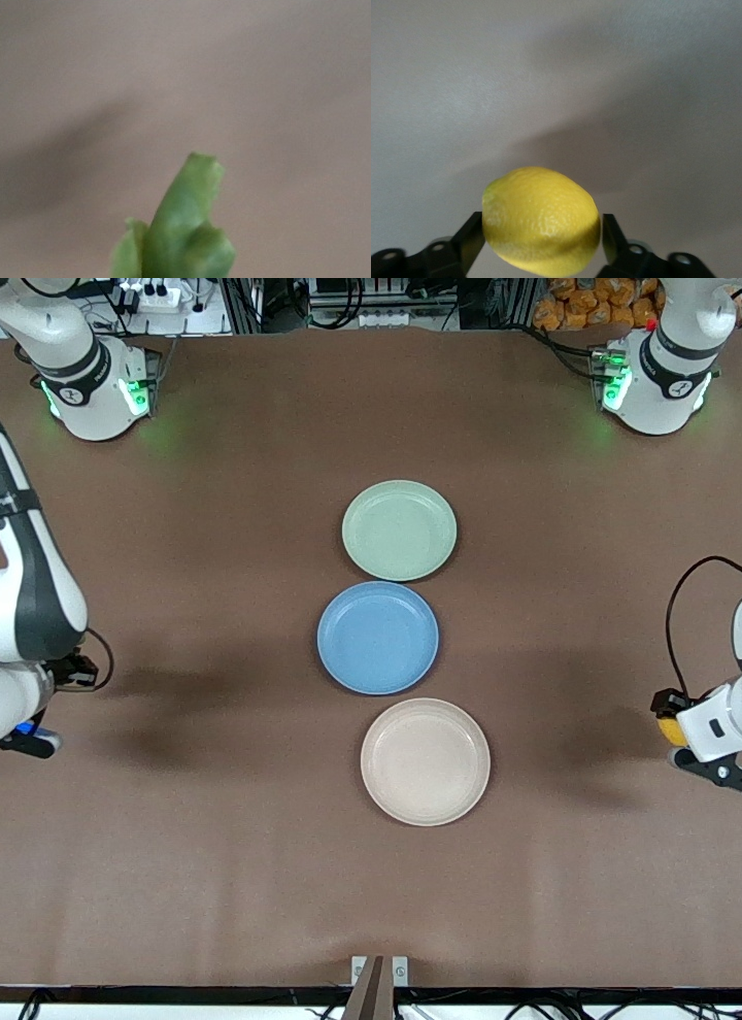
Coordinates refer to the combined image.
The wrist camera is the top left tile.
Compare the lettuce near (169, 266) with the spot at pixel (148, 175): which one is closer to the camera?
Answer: the lettuce near (169, 266)
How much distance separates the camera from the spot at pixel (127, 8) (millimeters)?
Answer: approx. 205 mm
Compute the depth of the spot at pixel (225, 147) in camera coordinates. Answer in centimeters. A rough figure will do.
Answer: approx. 26 cm
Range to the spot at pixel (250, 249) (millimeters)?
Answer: approx. 315 mm
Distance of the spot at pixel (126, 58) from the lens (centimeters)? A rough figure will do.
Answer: approx. 22 cm
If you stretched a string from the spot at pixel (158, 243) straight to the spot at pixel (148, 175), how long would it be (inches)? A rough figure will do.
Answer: approx. 5 in
